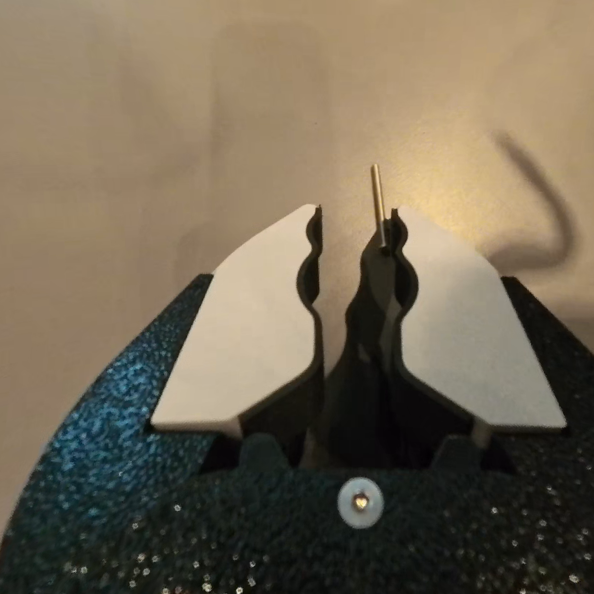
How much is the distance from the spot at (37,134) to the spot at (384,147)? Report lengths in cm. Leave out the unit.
14
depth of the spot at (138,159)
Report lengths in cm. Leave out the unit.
15
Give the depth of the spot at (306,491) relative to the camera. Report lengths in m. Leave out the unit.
0.06
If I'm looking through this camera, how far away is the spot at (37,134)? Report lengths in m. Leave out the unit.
0.16
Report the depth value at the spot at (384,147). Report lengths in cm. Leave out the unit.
15
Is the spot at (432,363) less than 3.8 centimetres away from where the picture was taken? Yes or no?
no
